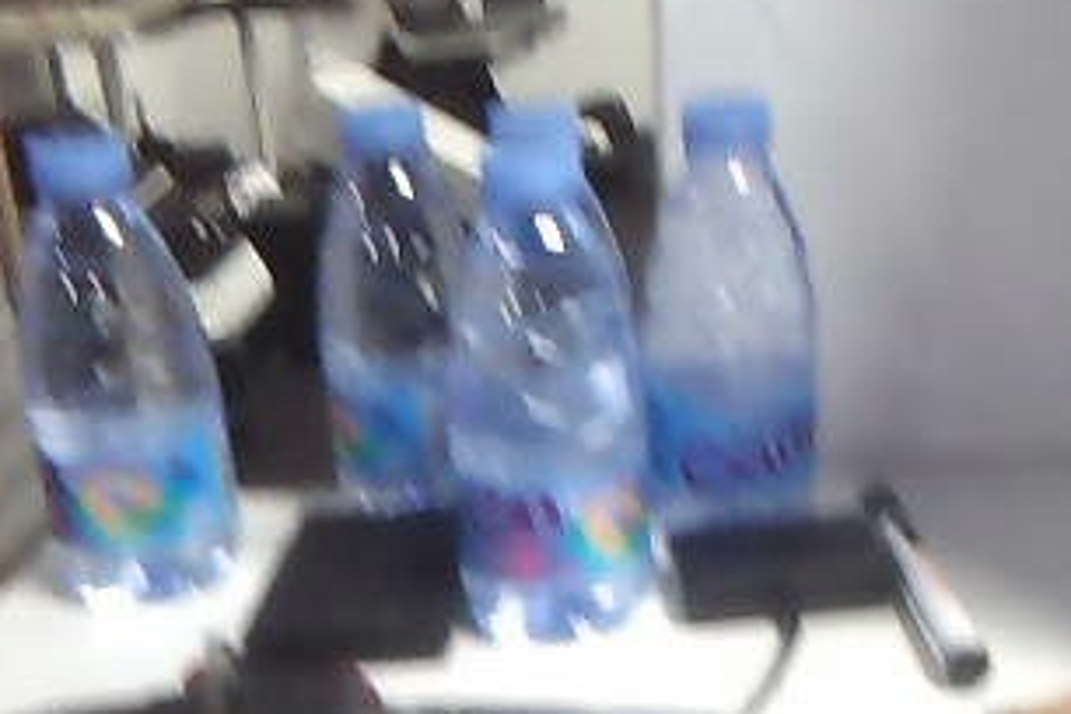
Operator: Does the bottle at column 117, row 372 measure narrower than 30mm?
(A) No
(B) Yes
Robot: (A) No
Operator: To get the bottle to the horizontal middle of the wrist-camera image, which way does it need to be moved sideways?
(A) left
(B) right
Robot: (B) right
